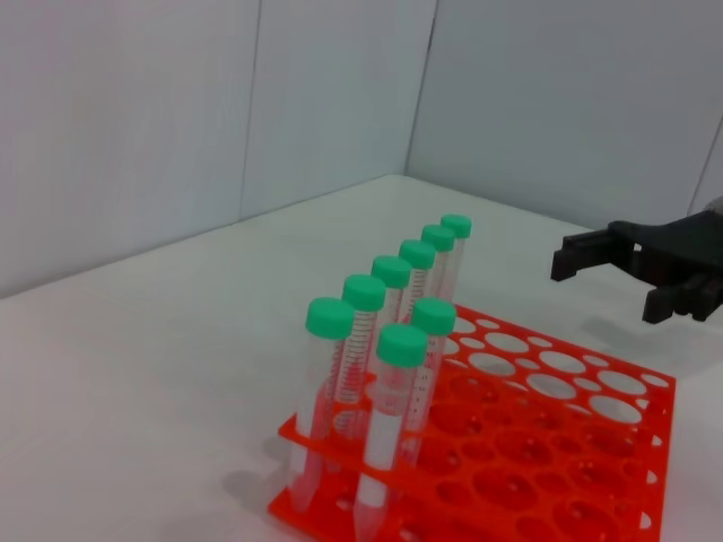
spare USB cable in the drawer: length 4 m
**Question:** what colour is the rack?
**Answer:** The rack is red.

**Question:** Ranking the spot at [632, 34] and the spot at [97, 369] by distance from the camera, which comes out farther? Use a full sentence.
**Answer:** Checking the spot at [632, 34] against the spot at [97, 369], the farther from the camera turns out to be the spot at [632, 34].

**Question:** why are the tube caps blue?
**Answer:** They're green, not blue.

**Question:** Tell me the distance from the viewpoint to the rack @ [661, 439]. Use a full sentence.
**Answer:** From the viewpoint of this photo, the rack @ [661, 439] is 366 mm away.

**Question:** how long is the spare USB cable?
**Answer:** The spare USB cable is 4 m long.

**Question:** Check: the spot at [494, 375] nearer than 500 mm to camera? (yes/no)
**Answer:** Yes.

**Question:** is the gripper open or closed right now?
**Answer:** The gripper is open, with a gap between its black fingers.

